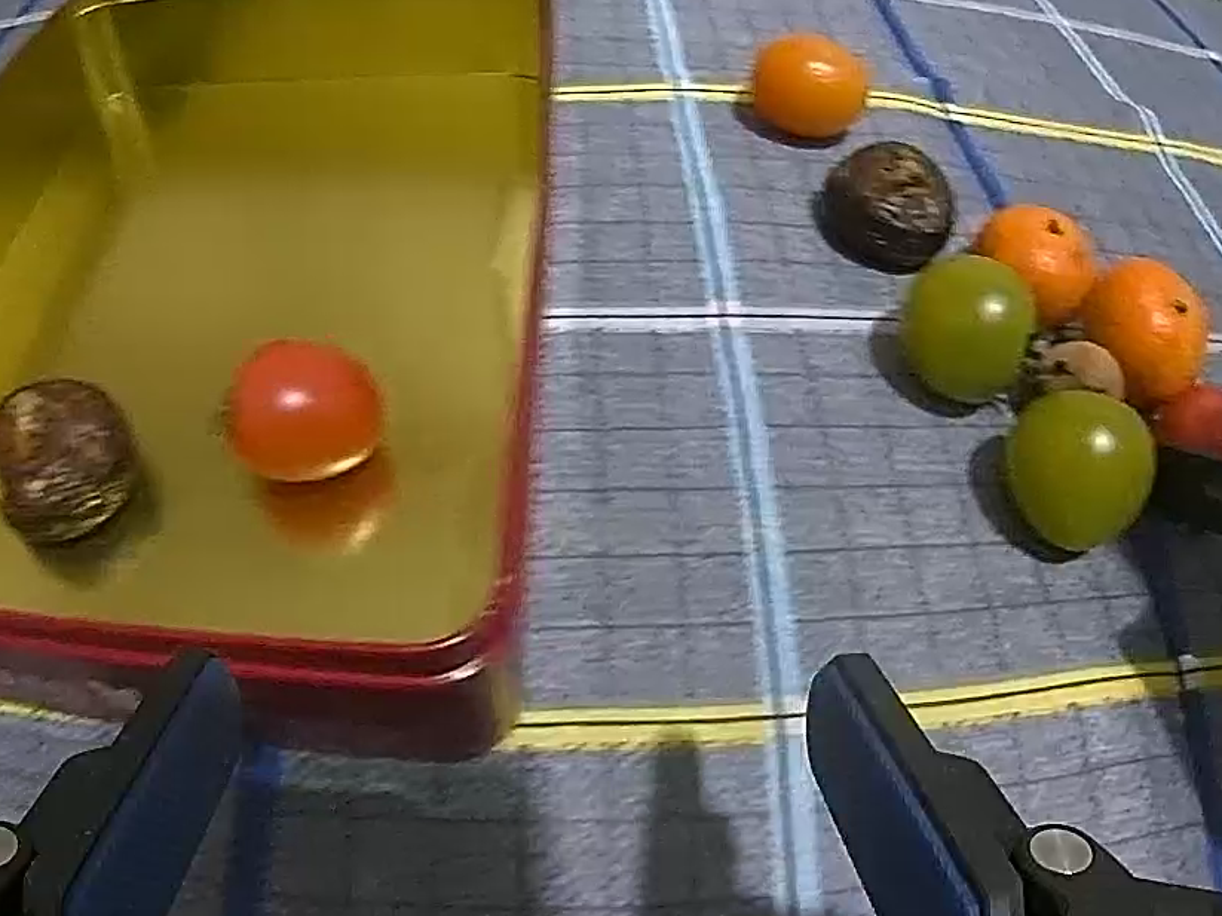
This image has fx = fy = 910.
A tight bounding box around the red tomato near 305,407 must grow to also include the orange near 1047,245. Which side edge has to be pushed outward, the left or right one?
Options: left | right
right
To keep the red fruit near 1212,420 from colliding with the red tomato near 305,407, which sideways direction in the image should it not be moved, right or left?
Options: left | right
left
